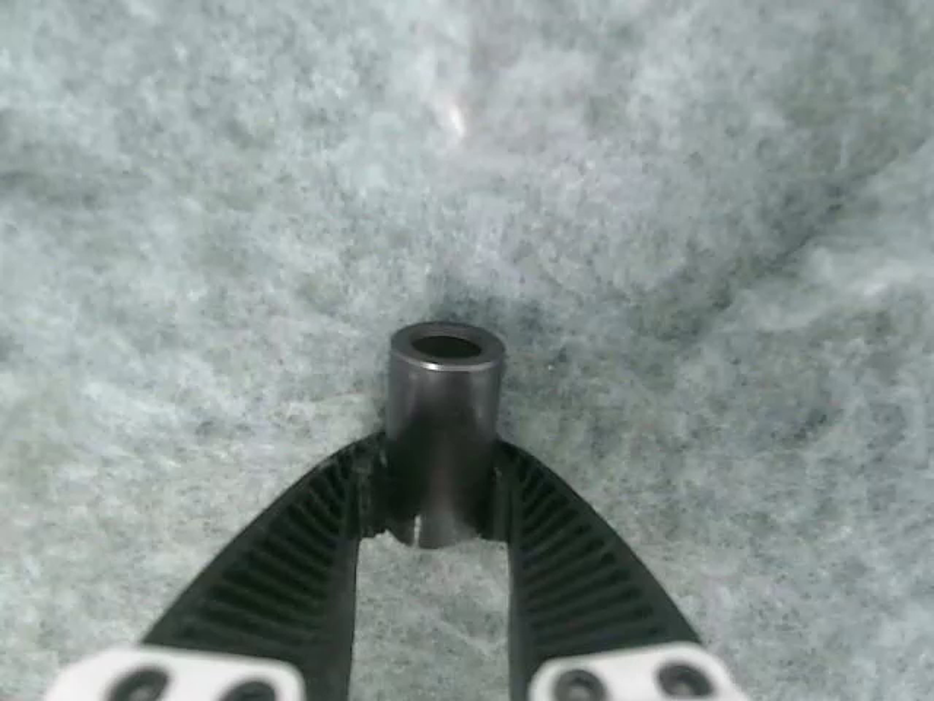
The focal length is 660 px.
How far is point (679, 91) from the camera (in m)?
0.108
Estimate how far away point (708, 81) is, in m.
0.108
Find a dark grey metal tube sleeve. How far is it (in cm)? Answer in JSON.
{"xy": [445, 365], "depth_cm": 9.9}
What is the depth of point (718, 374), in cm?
12.2
